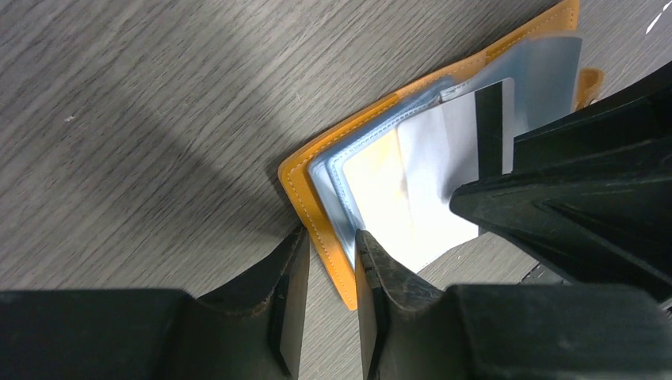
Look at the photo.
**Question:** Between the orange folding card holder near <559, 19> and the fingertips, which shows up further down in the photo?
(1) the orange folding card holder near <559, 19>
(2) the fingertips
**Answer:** 2

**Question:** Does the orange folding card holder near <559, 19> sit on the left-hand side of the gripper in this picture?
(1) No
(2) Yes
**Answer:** 1

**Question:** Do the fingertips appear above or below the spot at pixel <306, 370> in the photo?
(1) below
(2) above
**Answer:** 2

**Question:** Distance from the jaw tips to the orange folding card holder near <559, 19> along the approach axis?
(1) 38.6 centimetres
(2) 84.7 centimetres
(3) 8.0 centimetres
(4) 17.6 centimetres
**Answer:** 3

